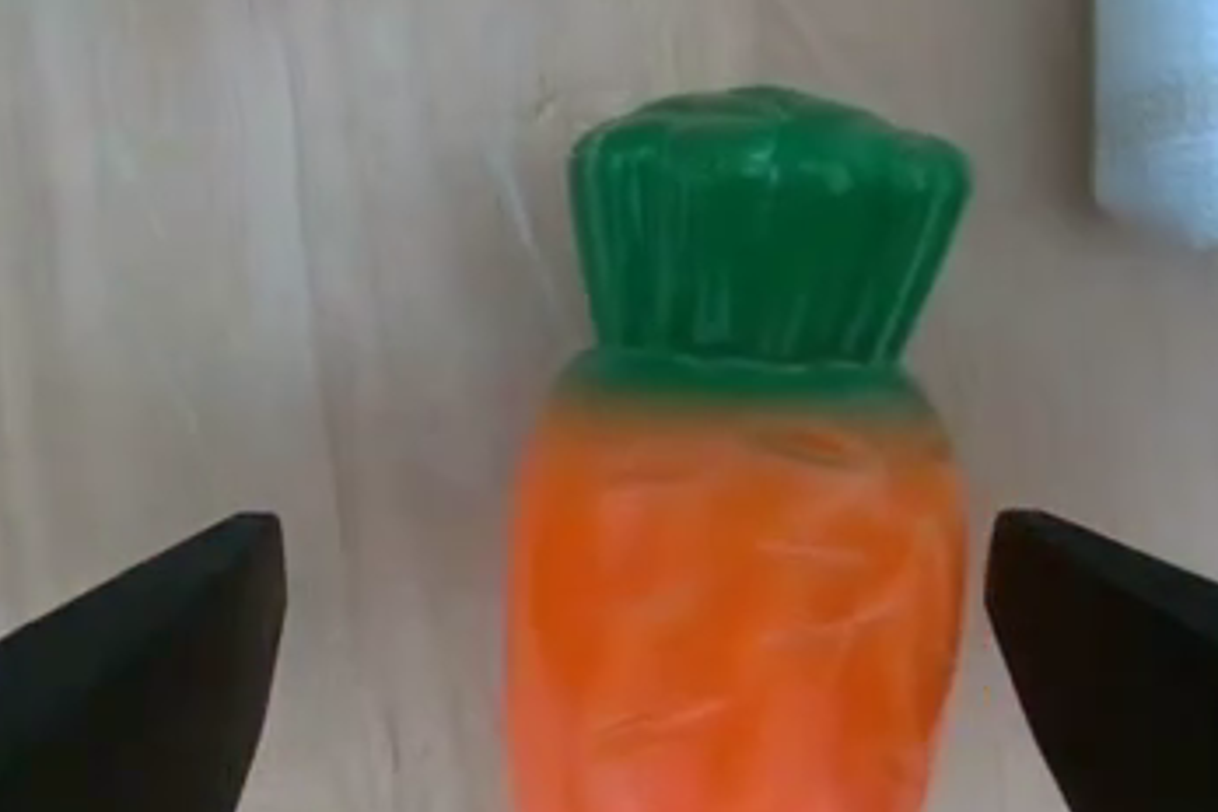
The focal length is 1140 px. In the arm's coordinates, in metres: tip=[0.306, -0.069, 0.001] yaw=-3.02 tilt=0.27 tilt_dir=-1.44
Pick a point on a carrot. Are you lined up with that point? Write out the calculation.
Carrot: at (740, 558)
Where the gripper would land: (649, 572)
Error right in the image ≈ 0.004 m
Error up in the image ≈ 0.008 m
Image right, in the arm's axes = (cos(yaw), sin(yaw)) = (cos(-3.02), sin(-3.02)) = (-0.993, -0.121)
Image up, in the arm's axes = (-sin(yaw), cos(yaw)) = (0.121, -0.993)
Move = error right × image right + error up × image up = 0.004 × (-0.993, -0.121) + 0.008 × (0.121, -0.993) = (-0.003, -0.008) m
Goal = tip + move = (0.306, -0.069) + (-0.003, -0.008) = (0.303, -0.077) m
Length of the move = √((-0.003)² + (-0.008)²) = 0.009 m
Lined up (within 0.02 m)? 0.009 < 0.02, so yes
